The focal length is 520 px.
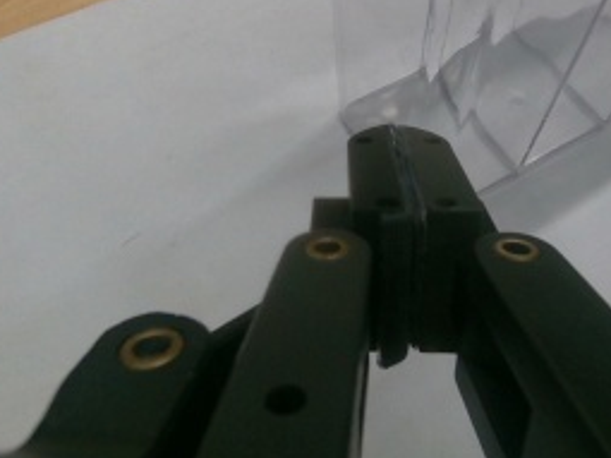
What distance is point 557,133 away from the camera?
0.579ft

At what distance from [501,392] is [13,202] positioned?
17.8cm

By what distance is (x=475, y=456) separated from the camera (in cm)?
13.9

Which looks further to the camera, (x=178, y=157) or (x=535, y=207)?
(x=178, y=157)

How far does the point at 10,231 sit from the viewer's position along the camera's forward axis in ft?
0.61

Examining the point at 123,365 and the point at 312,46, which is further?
the point at 312,46

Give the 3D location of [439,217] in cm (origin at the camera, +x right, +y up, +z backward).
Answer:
(2.3, 0.2, -8.5)

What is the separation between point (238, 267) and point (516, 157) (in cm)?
10.5

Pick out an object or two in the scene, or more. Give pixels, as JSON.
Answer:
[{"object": "organizer", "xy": [518, 41]}]

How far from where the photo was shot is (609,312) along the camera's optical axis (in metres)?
0.06

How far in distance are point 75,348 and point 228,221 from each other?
0.06m

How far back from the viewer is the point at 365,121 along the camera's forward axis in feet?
0.62

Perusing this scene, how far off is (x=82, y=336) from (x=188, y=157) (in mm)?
70

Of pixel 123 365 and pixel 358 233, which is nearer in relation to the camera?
pixel 123 365

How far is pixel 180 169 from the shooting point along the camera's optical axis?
19.1 centimetres

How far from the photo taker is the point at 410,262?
0.290ft

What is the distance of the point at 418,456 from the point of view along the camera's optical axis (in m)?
0.14

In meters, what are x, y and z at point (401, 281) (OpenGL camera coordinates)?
(0.017, -0.009, -0.089)
